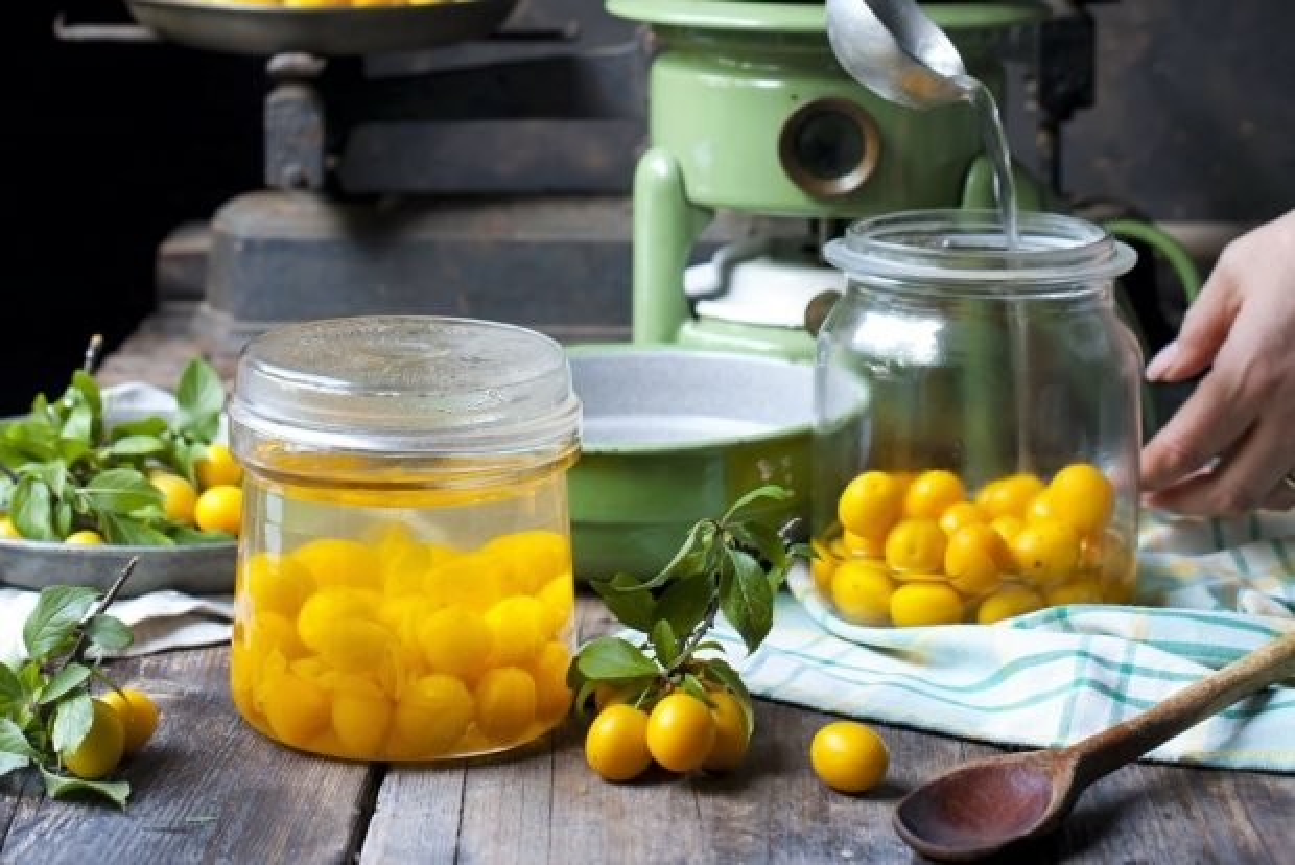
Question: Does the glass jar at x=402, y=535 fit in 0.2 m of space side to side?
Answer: yep

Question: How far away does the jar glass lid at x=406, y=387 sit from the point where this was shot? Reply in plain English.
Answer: About 1.3 m.

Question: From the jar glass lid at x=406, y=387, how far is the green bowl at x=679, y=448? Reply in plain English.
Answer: Just about 0.2 m.

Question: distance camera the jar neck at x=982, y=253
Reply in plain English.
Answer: 1.4 m.

